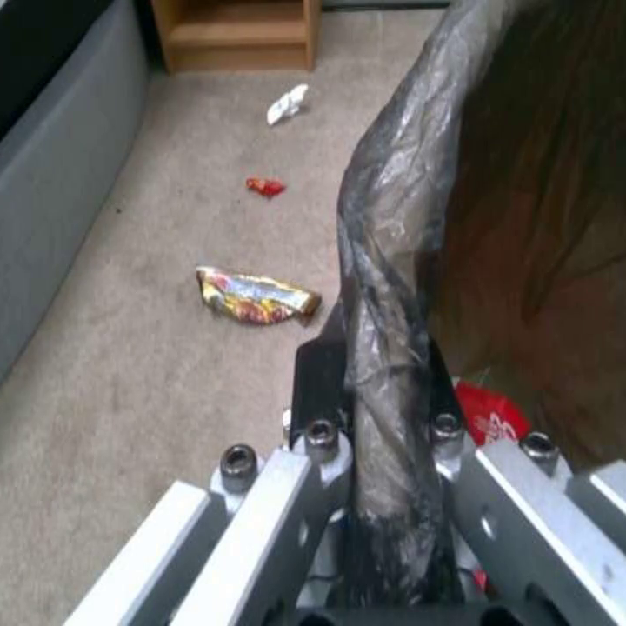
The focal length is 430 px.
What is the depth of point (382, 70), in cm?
112.7
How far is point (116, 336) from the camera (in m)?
0.70
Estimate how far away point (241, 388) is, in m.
0.64
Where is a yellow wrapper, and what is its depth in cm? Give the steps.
Location: (249, 298)
Endpoints: (201, 289), (315, 310)
Apparent size = sqrt((315 - 201)^2 + (310 - 289)^2) = 116 px
True size ≈ 19.0 cm
Distance from the camera = focal length * true size / apparent size = 430 * 19.0 / 116 = 70.4 cm
